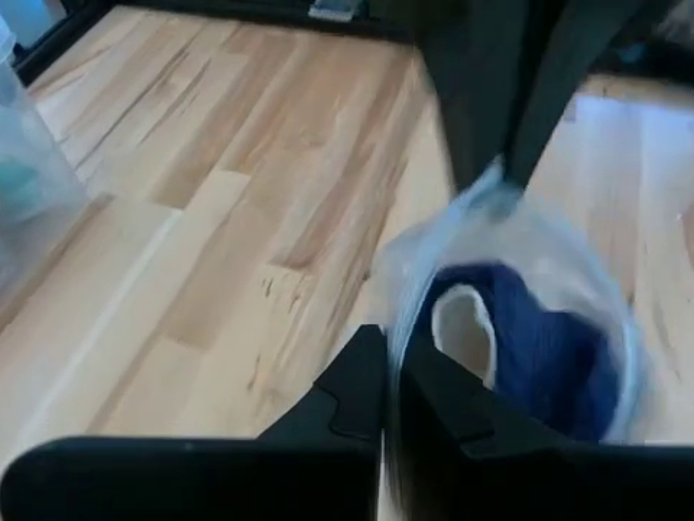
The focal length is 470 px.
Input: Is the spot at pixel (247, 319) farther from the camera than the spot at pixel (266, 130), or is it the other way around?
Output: The spot at pixel (266, 130).
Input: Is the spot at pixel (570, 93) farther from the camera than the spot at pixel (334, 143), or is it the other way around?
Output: The spot at pixel (334, 143).
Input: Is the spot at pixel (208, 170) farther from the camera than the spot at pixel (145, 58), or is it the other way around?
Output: The spot at pixel (145, 58).
